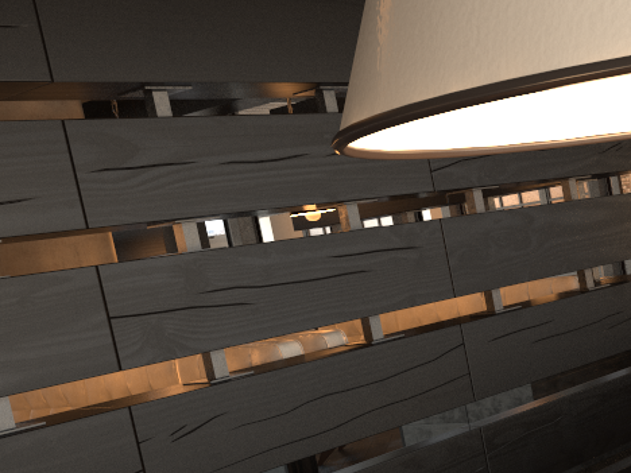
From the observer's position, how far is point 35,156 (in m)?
3.41

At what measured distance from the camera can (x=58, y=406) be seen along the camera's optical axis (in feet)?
17.2

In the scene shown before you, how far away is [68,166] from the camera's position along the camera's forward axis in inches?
136

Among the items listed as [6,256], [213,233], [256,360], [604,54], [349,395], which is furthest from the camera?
[213,233]

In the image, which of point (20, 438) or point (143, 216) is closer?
point (20, 438)

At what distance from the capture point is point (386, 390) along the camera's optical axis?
397 centimetres

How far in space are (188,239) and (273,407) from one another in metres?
0.56

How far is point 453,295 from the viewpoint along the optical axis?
4.20 m

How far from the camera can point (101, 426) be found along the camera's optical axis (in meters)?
3.41

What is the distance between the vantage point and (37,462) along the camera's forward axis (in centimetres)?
330

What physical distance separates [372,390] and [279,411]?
13.8 inches

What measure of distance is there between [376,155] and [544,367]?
396 cm

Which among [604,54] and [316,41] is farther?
[316,41]

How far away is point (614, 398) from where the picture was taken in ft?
15.3

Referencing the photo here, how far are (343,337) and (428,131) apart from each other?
12.0 feet

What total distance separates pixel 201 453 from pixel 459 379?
0.99 metres

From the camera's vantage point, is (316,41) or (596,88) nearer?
(596,88)

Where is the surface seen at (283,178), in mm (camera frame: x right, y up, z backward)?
(-85, 179, -3845)

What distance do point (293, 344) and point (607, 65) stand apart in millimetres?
3828

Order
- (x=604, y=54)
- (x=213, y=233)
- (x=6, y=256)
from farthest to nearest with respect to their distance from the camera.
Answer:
1. (x=213, y=233)
2. (x=6, y=256)
3. (x=604, y=54)

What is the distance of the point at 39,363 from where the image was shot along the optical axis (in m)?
3.34

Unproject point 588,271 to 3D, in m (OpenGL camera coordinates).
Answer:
(1.10, -0.13, -4.85)

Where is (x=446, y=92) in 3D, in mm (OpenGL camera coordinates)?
(43, 51, -412)
